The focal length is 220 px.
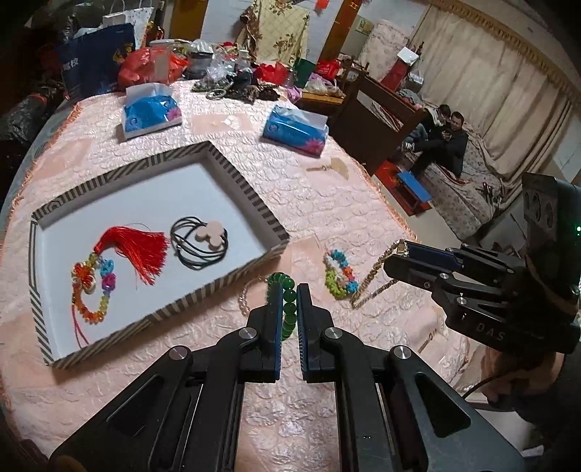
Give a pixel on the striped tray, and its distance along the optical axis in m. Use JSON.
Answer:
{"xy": [251, 192], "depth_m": 0.296}

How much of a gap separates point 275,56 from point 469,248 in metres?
3.12

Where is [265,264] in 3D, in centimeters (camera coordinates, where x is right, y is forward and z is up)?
(-2.7, 27.8, -3.3)

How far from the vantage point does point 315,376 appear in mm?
67

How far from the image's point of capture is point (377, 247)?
356 millimetres

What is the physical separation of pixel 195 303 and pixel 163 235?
9.8cm

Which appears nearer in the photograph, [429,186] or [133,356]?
[133,356]

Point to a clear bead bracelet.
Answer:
(244, 301)

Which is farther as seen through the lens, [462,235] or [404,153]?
[404,153]

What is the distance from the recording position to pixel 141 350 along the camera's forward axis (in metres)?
0.17

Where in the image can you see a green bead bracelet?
[289,316]

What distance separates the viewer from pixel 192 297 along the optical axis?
0.20 meters

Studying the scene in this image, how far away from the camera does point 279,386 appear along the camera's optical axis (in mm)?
198

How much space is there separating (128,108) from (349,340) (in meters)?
0.53

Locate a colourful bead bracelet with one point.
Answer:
[340, 272]

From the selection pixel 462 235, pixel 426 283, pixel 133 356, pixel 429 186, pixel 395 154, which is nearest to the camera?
pixel 426 283

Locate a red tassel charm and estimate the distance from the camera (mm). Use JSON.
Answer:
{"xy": [134, 247], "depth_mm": 229}

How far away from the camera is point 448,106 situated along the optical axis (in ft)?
6.04

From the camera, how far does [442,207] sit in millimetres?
2010

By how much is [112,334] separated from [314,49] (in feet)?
12.02

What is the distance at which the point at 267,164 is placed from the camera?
0.40 m

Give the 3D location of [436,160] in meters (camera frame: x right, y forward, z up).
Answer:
(1.656, 1.982, 0.859)
